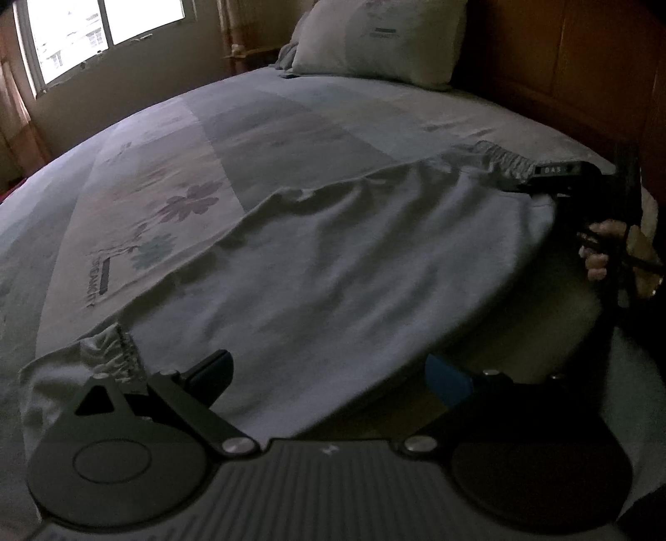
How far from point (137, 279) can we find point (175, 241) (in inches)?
2.80

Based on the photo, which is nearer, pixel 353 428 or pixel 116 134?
pixel 353 428

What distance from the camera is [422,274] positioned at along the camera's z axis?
280 millimetres

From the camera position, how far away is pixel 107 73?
1443mm

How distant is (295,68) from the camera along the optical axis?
3.157ft

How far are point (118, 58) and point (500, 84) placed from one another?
8.054 ft

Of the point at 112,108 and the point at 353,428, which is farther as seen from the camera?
the point at 112,108

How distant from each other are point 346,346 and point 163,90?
245.5 centimetres

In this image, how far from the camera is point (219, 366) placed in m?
0.125

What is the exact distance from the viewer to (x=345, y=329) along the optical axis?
0.251 m

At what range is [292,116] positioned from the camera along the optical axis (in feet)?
2.019

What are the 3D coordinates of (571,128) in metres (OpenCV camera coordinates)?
(0.590, -0.372, 0.507)

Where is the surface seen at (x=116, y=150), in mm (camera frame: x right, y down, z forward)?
(-635, -393, 701)

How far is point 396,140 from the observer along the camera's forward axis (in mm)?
487

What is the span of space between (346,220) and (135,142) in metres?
0.759

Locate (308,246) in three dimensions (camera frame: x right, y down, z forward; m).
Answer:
(-0.022, -0.036, 0.322)

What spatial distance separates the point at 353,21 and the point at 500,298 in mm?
945

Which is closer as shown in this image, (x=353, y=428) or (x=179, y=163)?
(x=353, y=428)

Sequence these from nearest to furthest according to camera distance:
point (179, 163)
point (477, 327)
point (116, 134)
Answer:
1. point (477, 327)
2. point (179, 163)
3. point (116, 134)

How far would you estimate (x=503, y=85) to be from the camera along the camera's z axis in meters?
0.615

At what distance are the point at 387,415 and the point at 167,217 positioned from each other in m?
0.396

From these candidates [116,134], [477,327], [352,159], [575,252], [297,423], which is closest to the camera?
[297,423]

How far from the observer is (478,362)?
22.3cm
